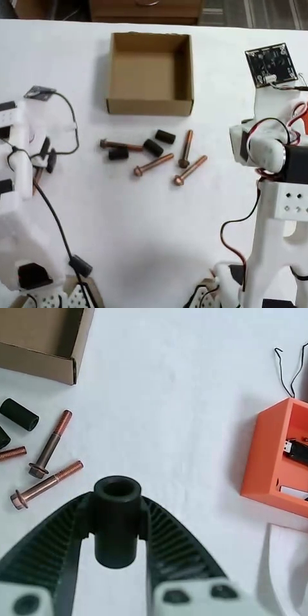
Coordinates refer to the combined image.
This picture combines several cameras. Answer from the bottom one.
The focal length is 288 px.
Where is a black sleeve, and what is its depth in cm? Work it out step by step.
Pixel: (117, 532)
Endpoints: (116, 475), (122, 568)
Size in pixels = sqrt((122 - 116)^2 + (568 - 475)^2) = 93 px
Real size ≈ 4.4 cm
Distance from the camera = focal length * real size / size in pixels = 288 * 4.4 / 93 = 13.6 cm
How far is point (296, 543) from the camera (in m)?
0.313
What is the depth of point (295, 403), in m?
0.283
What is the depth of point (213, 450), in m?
0.318
